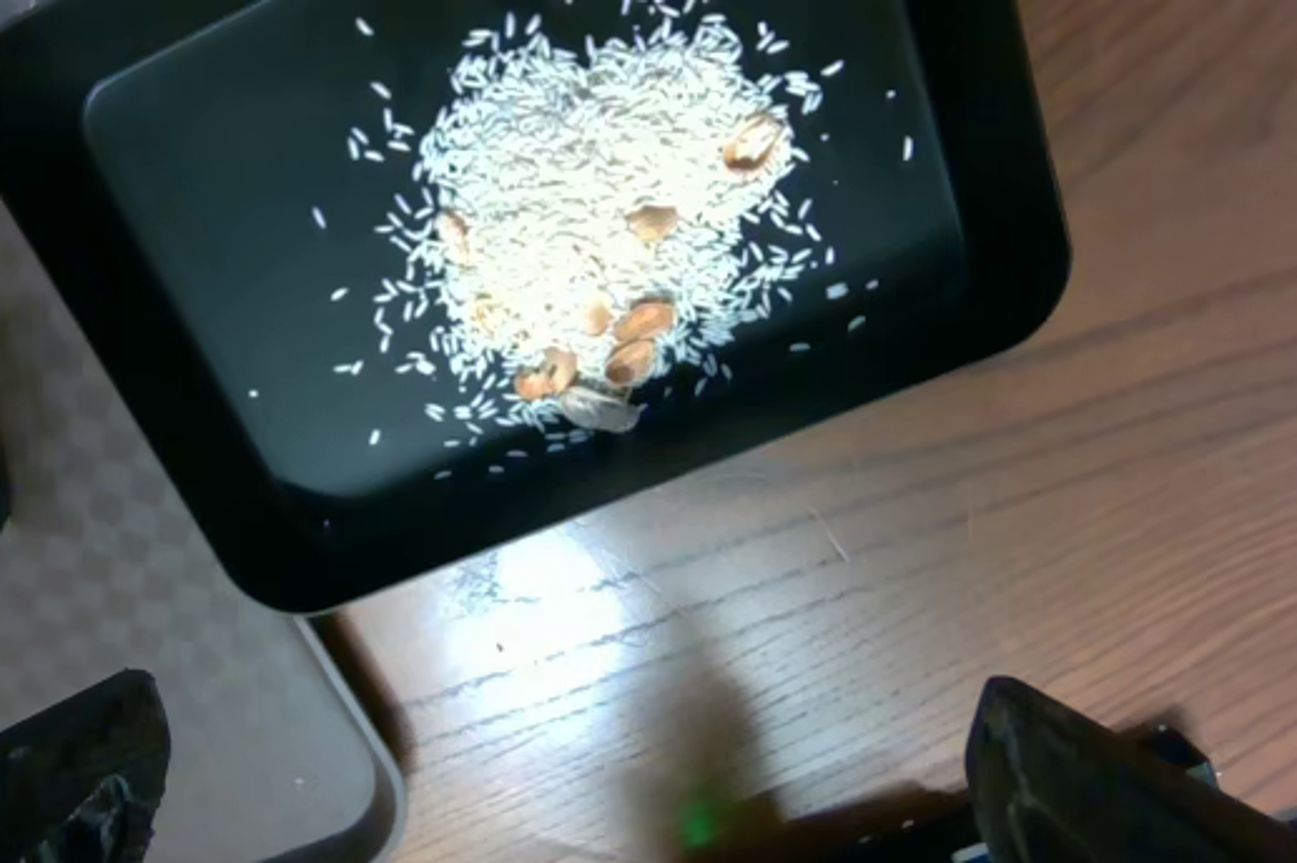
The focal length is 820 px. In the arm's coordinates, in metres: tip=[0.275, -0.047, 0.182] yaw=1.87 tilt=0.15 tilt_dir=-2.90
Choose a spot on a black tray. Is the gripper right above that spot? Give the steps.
Black tray: pixel (166, 111)
Spot straight below the gripper: (555, 397)
Error right in the image ≈ -0.122 m
Error up in the image ≈ 0.090 m
Image right, in the arm's axes = (cos(yaw), sin(yaw)) = (cos(1.87), sin(1.87)) = (-0.295, 0.956)
Image up, in the arm's axes = (-sin(yaw), cos(yaw)) = (-0.956, -0.295)
Move = error right × image right + error up × image up = -0.122 × (-0.295, 0.956) + 0.090 × (-0.956, -0.295) = (-0.050, -0.143) m
Goal = tip + move = (0.275, -0.047) + (-0.050, -0.143) = (0.225, -0.190) m
Length of the move = √((-0.050)² + (-0.143)²) = 0.151 m
Lined up (within 0.02 m)? 0.151 ≥ 0.02, so no
